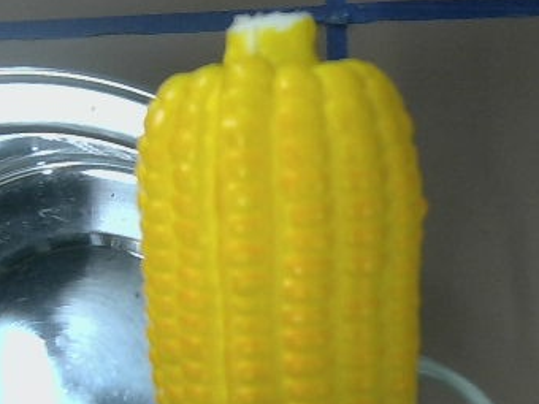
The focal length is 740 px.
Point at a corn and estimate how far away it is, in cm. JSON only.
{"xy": [282, 206], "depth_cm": 11.6}
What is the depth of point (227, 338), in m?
0.121
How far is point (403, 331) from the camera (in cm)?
12.4
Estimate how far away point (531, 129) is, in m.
0.357
